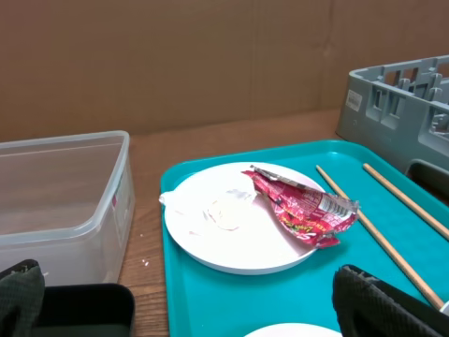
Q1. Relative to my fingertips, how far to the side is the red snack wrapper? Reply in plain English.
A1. The left/right displacement of the red snack wrapper relative to the tool tip is 4.6 inches to the right.

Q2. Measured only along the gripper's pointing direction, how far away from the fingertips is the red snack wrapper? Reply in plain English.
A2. Depth-wise, along the approach, the red snack wrapper lies in front of the fingers by 8.0 inches.

